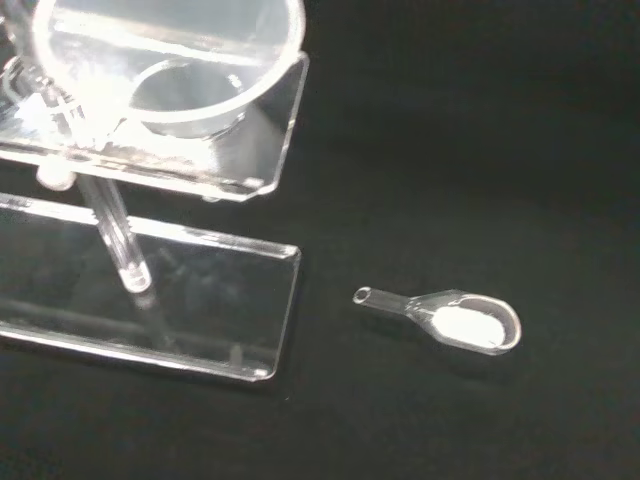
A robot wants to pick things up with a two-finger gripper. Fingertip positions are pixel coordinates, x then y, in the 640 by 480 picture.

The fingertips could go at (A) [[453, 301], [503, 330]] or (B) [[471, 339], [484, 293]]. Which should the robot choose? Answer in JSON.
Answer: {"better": "B", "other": "too_narrow"}

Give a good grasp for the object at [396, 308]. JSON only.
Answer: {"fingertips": [[443, 359], [461, 274]]}

